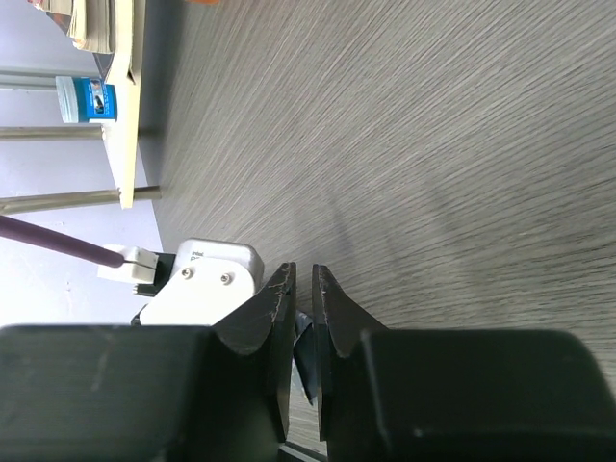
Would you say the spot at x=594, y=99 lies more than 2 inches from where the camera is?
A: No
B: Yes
B

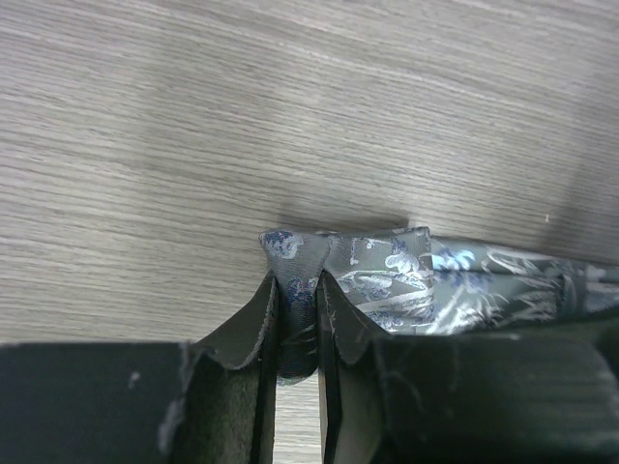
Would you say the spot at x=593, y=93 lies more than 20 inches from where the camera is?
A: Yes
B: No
B

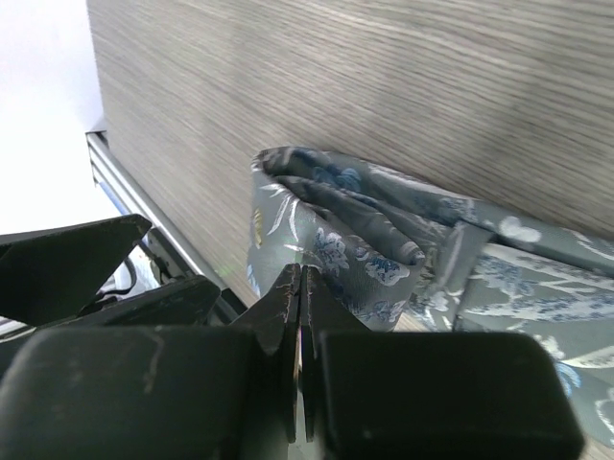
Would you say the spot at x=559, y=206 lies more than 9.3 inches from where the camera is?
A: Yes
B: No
B

